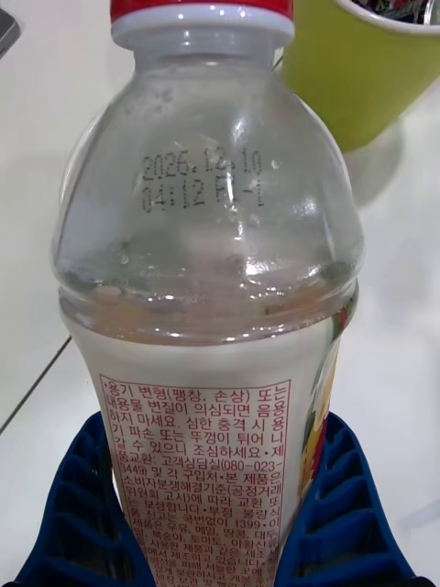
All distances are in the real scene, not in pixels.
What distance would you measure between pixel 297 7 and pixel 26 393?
20.24 inches

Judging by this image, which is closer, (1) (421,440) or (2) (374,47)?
(2) (374,47)

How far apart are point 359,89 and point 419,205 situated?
0.209 m

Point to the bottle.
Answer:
(211, 275)

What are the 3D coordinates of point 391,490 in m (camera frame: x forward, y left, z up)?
(0.446, -0.217, -0.244)

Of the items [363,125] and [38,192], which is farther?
[38,192]

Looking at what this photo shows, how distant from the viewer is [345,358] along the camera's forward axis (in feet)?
1.514

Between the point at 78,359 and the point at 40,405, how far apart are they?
0.076m

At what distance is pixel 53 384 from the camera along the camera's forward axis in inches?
18.25

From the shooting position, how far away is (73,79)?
48.7 centimetres

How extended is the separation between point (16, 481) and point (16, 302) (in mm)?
228

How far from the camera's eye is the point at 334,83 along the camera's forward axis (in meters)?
0.341

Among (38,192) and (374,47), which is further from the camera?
(38,192)

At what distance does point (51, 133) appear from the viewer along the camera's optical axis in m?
0.481

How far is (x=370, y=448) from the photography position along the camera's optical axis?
0.451 metres

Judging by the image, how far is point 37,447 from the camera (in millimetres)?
455

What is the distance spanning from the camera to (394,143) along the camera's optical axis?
0.484 meters

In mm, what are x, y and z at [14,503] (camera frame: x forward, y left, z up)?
(448, 257, -262)
